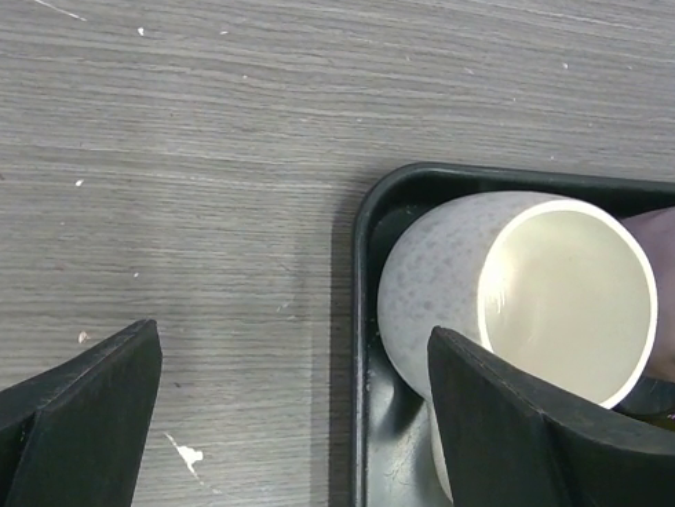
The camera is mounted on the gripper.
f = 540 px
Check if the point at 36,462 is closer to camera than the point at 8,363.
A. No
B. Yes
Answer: B
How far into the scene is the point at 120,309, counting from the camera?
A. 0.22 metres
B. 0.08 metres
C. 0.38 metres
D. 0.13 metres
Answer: A
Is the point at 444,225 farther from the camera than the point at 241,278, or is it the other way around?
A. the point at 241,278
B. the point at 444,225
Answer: A
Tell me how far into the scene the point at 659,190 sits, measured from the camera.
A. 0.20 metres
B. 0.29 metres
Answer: B
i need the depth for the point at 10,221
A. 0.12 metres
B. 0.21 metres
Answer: B
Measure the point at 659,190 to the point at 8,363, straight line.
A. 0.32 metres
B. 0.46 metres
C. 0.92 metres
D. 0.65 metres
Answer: A
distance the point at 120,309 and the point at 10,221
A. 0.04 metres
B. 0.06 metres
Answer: B
